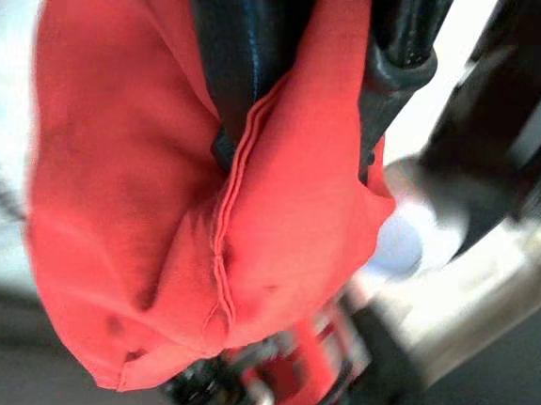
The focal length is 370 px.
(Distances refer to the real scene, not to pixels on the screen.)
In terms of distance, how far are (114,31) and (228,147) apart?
5.3 centimetres

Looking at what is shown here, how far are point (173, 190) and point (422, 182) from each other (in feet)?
0.769

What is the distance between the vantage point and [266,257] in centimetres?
6.8

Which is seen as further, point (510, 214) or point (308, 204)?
point (510, 214)

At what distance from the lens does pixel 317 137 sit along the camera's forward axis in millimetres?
57

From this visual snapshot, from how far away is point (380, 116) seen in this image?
0.063m

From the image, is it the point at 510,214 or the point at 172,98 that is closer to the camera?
the point at 172,98

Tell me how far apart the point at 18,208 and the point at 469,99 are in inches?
38.36

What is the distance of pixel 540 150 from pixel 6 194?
1.004 m

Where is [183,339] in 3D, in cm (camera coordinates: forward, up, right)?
(8.9, -3.3, -2.1)

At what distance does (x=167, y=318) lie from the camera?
0.091 metres

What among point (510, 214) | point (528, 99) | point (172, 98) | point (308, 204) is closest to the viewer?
point (308, 204)

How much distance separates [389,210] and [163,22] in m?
0.077

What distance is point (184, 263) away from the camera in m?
0.081

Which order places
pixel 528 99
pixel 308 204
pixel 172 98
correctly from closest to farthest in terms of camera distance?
pixel 308 204, pixel 172 98, pixel 528 99

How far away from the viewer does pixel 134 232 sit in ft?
0.326

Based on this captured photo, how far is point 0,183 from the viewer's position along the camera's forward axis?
846 mm

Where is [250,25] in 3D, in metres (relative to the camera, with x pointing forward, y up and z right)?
(0.053, 0.025, -0.003)

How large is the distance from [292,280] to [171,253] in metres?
0.030

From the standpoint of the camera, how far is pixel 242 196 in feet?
0.202

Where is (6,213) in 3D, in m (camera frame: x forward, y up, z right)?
(0.883, -0.027, -0.623)

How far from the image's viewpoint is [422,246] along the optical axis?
10.96 inches

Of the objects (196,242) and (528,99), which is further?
(528,99)
